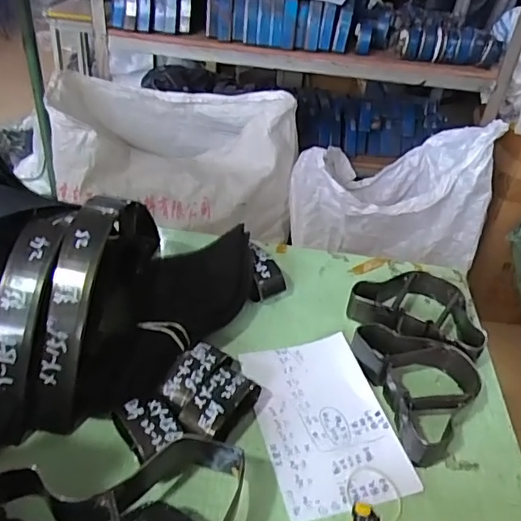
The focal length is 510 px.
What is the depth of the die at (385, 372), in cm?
43.4
